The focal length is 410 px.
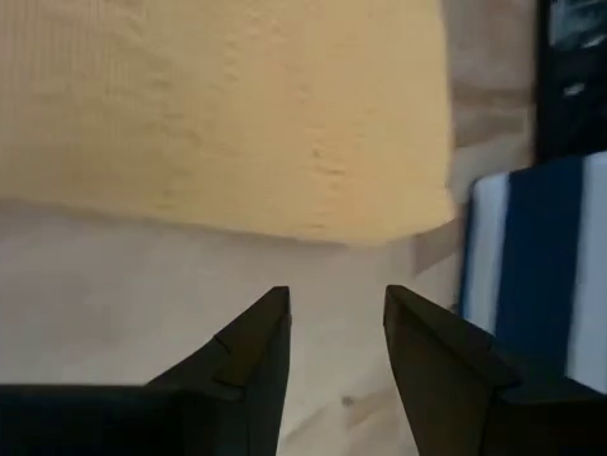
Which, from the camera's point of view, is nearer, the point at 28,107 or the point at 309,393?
the point at 28,107

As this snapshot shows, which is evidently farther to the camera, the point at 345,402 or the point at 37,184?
the point at 345,402

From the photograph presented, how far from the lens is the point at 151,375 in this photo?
17.2cm

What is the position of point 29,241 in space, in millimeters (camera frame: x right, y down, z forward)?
(-92, 4, 133)

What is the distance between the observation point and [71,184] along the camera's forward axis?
5.55 inches

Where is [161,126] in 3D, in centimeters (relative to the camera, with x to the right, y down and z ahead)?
(-5.8, -4.1, 16.3)

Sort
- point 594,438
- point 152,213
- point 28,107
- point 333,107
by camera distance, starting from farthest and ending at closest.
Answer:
point 333,107
point 152,213
point 28,107
point 594,438

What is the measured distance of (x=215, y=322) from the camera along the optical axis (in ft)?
0.649

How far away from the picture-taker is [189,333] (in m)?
0.186

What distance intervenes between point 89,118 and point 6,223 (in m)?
0.045

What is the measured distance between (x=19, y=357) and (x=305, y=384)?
0.546 feet

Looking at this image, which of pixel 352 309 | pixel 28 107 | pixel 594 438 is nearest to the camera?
pixel 594 438

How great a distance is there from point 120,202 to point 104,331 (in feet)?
0.165

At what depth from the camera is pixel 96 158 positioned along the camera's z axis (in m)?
0.147

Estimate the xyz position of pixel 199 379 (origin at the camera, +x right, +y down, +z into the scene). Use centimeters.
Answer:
(-1.5, 2.2, 5.8)

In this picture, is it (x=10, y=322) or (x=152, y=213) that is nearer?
(x=10, y=322)

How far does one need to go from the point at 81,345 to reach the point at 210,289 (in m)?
0.062

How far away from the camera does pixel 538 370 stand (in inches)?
2.44

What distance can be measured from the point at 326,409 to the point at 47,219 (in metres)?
0.216

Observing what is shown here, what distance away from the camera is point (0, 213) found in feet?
0.413

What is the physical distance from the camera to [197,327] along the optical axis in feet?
0.622

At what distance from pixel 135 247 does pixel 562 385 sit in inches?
5.86

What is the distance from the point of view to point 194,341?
0.617ft
